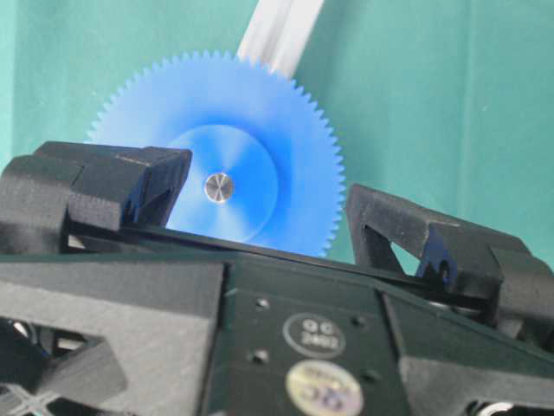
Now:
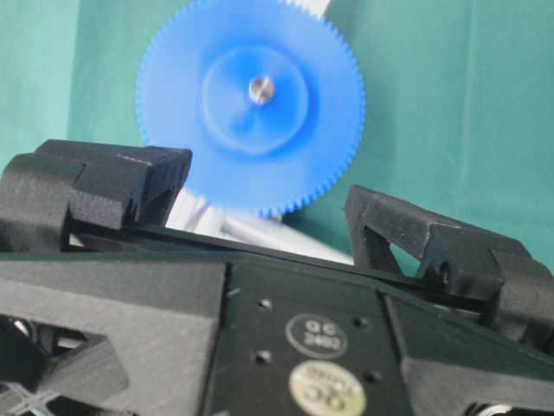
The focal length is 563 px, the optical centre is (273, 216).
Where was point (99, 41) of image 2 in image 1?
[43, 106]
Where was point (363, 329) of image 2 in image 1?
on the gripper
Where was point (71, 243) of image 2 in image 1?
moved
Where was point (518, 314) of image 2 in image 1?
moved
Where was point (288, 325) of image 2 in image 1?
moved
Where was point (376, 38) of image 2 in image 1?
[353, 94]
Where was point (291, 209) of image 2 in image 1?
hidden
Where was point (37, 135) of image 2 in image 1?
out of view
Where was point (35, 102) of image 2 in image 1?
out of view
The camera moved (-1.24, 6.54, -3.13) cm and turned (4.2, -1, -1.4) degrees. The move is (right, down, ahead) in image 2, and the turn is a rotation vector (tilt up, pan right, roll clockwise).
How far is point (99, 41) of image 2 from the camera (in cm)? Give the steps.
Same point in image 1: (43, 106)
Lens distortion: small
With the camera's turn undone = (43, 106) rotated by (-4.2, 1, 1.4) degrees = (59, 144)
Disparity in y = 144 - 41 = 103 px
Pixels from centre = 144 - 216 = -72 px
Depth = (focal length · move down - pixels from centre · move ahead) / disparity = (563 · 6.54 - (-72) · (-3.13)) / 103 = (3682.02 - 225.36) / 103 = 3456.66 / 103 = 33.6 cm
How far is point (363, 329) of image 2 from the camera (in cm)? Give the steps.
Same point in image 1: it moves with the camera, so can't triangulate
Estimated depth ≈ 9.0 cm
